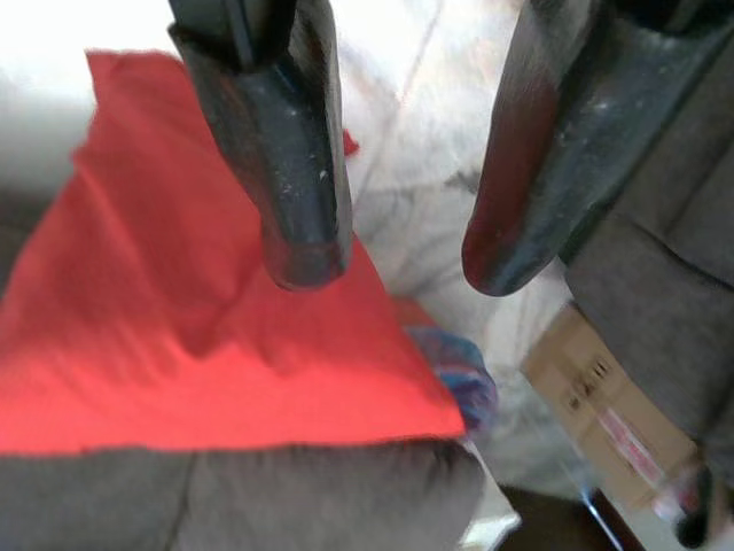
The nearer to the camera, of the spot at pixel 127,372 and the spot at pixel 322,481, is the spot at pixel 127,372.
The distance from the red pillow located at 172,346 to the spot at pixel 494,392 is 653 millimeters.
The red pillow located at 172,346 is at a depth of 286 millimeters.
When the spot at pixel 541,309 and the spot at pixel 494,392 are compared by camera distance, the farther is the spot at pixel 541,309.
Given the spot at pixel 91,270 and the spot at pixel 465,502, the farther one from the lens is the spot at pixel 465,502.
Relative to the camera, the spot at pixel 178,344 sits at a depth of 287 millimeters.
The direct distance between the spot at pixel 322,481 and the spot at pixel 91,270 works out to 236 millimeters.
